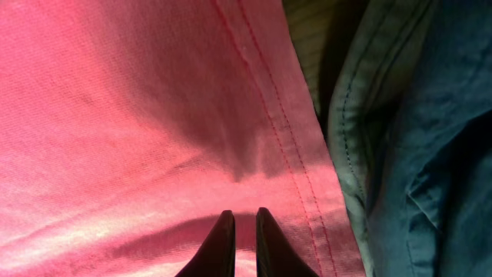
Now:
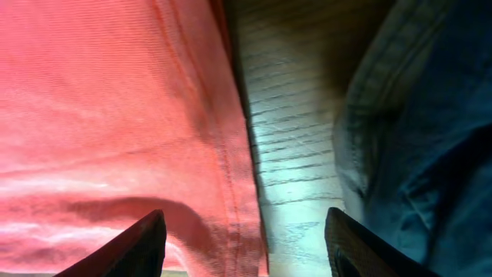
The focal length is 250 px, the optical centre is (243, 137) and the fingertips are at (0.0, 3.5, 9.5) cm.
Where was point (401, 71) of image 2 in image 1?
[389, 67]
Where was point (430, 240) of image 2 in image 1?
[439, 238]
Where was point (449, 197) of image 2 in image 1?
[453, 192]
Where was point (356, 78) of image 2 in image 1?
[342, 80]
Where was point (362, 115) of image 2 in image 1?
[352, 116]
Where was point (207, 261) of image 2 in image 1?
out of view
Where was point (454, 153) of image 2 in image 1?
[452, 146]
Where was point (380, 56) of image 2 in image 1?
[364, 53]
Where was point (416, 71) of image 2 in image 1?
[404, 65]
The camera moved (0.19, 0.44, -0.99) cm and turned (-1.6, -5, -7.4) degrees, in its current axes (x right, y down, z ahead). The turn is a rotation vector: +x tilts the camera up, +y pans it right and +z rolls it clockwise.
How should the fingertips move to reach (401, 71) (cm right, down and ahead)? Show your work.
In image 1: (389, 67)
Lens distortion: small
Without the rotation = (389, 67) rotated by (1.6, 5, 7.4) degrees = (430, 77)
Shift in x = 430 - 401 = 29 px
Pixels from centre = 430 - 243 = 187 px
Depth = (focal length * move right - pixels from centre * move ahead) / shift = (250 * 0.19 - 187 * (-0.99)) / 29 = (47.5 - (-185.13)) / 29 = 232.63 / 29 = 8.0 cm
Right of the camera = (x - centre x) * depth / focal length = (401 - 243) * 8.0 / 250 = 5.1 cm
Down from the camera = (y - centre y) * depth / focal length = (71 - 137) * 8.0 / 250 = -2.1 cm
Offset = (right, down, depth) - fingertips = (5.1, -2.1, 8.0) - (0.0, 3.5, 9.5) = (5.1, -5.6, -1.5) cm
Between the fingers? no
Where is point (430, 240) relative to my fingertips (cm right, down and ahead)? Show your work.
In image 1: (439, 238)
Lens distortion: small
Without the rotation = (439, 238) rotated by (1.6, 5, 7.4) degrees = (458, 264)
Shift in x = 458 - 430 = 28 px
Pixels from centre = 458 - 243 = 215 px
Depth = (focal length * move right - pixels from centre * move ahead) / shift = (250 * 0.19 - 215 * (-0.99)) / 28 = (47.5 - (-212.85)) / 28 = 260.35 / 28 = 9.3 cm
Right of the camera = (x - centre x) * depth / focal length = (430 - 243) * 9.3 / 250 = 7.0 cm
Down from the camera = (y - centre y) * depth / focal length = (240 - 137) * 9.3 / 250 = 3.8 cm
Offset = (right, down, depth) - fingertips = (7.0, 3.8, 9.3) - (0.0, 3.5, 9.5) = (7.0, 0.3, -0.2) cm
Between the fingers? no
